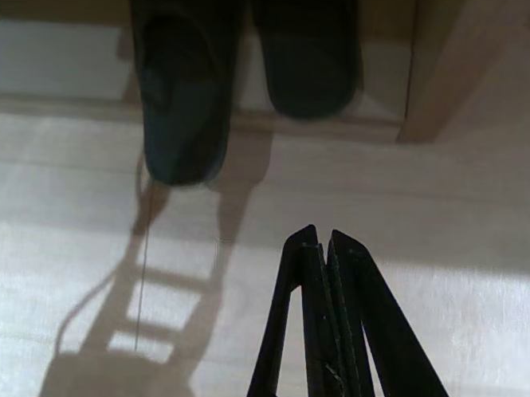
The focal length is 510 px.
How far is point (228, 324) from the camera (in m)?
0.546
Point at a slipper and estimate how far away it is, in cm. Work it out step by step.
Pixel: (181, 81)
Edge pixels: (138, 80), (232, 80)
Span in the image = 232 − 138 = 94 px
Real span ≈ 8.9 cm
Distance = focal length × real span / span in the image = 510 × 8.9 / 94 = 48.3 cm
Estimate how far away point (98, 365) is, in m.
0.558
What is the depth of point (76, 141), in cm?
56.6
